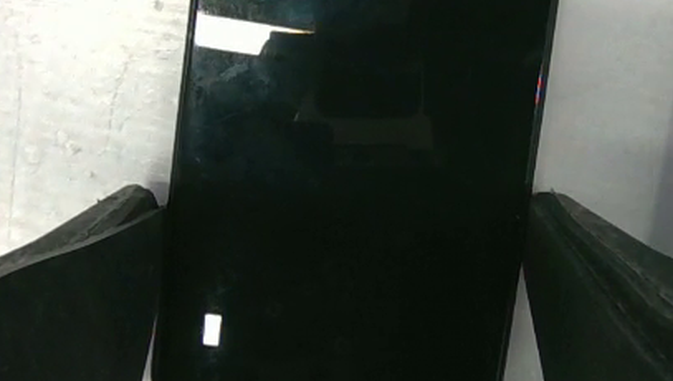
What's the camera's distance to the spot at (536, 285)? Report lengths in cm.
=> 13.8 cm
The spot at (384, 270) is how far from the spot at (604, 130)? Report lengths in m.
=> 0.055 m
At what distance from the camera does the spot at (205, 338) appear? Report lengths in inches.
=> 6.0 in
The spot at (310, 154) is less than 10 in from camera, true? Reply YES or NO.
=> YES
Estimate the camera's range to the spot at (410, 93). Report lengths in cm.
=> 14.1 cm
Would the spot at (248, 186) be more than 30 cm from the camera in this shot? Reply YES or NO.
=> NO
